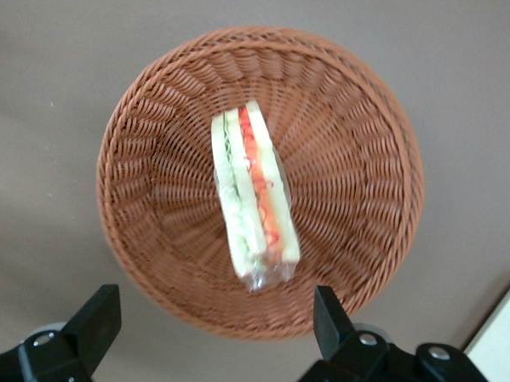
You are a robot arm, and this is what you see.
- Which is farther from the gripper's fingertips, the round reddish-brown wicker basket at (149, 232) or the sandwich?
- the round reddish-brown wicker basket
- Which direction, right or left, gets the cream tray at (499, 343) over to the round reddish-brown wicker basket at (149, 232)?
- left
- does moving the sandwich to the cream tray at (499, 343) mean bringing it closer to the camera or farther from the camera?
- farther
